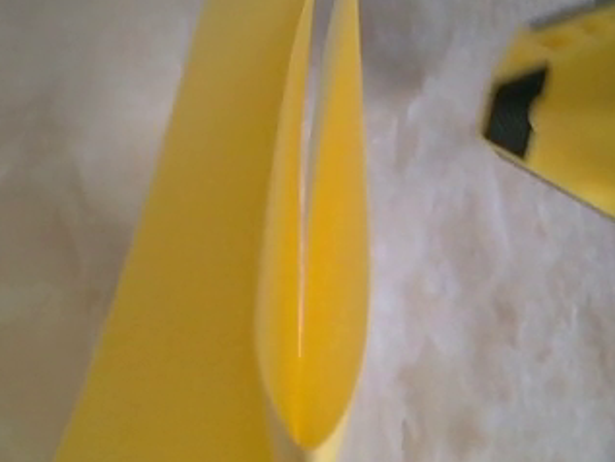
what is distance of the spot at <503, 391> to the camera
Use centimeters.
Maybe 33.7 cm.

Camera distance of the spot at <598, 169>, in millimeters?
Around 199 mm.

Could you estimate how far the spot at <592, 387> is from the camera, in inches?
That's 16.8 in.

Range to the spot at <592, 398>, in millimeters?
Around 425 mm.

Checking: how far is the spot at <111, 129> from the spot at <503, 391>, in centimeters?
approx 22.2 cm

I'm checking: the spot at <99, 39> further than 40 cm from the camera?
no

